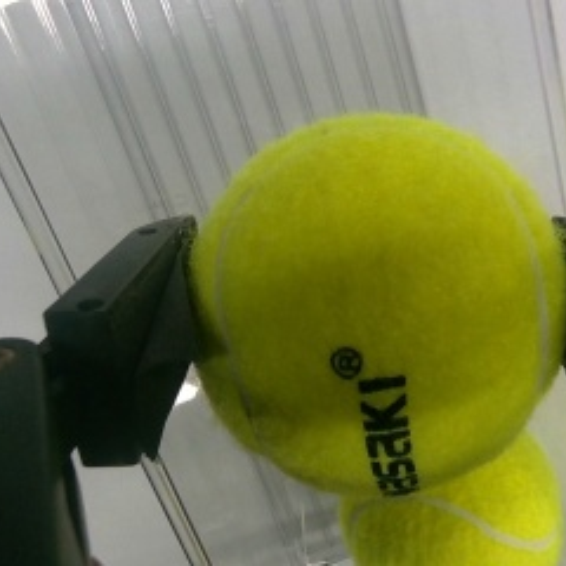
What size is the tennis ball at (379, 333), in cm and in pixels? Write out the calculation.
Actual size ≈ 6.0 cm
Edges: (379, 114), (379, 491)
Size in pixels = 491 - 114 = 377 px
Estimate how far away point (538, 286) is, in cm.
8.0
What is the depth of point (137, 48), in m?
0.15
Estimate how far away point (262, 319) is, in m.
0.08
